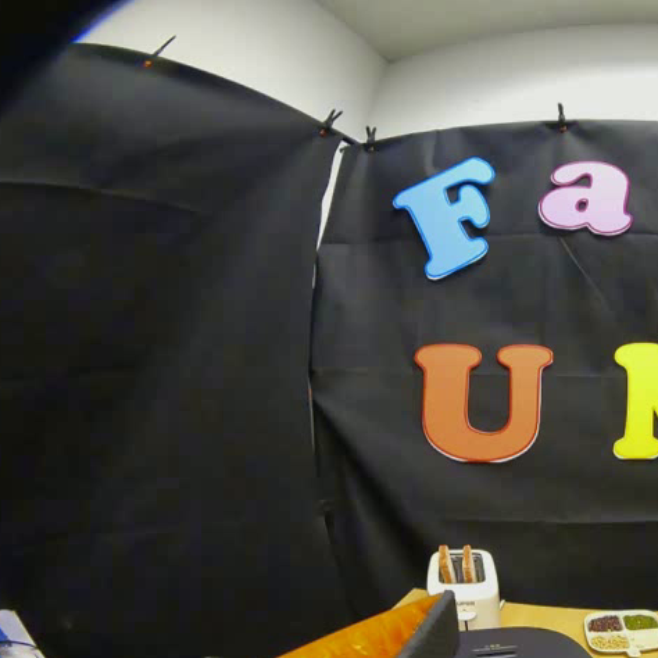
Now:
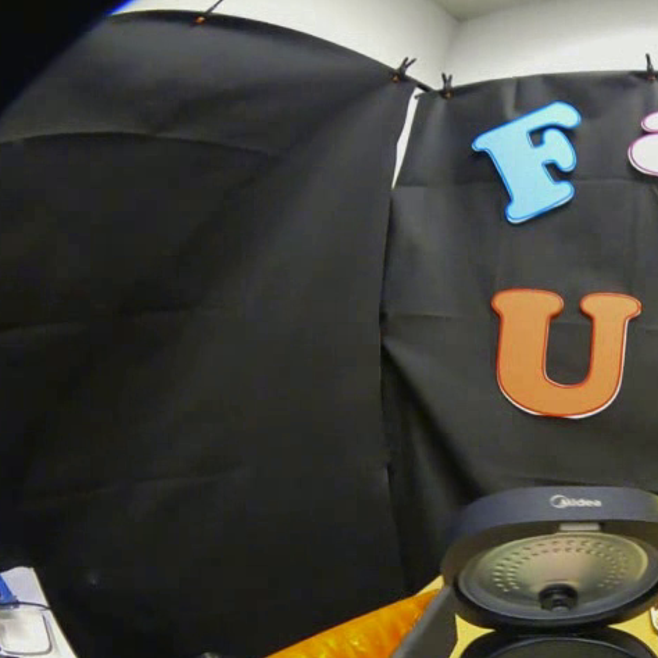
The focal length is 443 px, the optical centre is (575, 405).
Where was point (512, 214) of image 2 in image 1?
[431, 271]
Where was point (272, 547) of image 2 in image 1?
[228, 595]
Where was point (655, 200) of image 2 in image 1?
[563, 253]
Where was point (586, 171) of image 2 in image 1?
[499, 226]
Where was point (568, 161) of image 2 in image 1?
[482, 217]
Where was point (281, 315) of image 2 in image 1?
[220, 372]
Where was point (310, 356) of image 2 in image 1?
[248, 411]
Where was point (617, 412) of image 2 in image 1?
[536, 454]
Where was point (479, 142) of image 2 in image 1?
[399, 199]
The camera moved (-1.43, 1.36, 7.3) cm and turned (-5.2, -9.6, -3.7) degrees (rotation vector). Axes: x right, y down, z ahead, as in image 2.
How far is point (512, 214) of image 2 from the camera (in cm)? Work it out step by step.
Same point in image 1: (431, 271)
Lens distortion: too large to triangulate
Estimated depth: about 87.8 cm
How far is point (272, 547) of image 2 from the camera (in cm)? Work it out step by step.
Same point in image 1: (228, 595)
Lens distortion: too large to triangulate
Estimated depth: about 71.4 cm
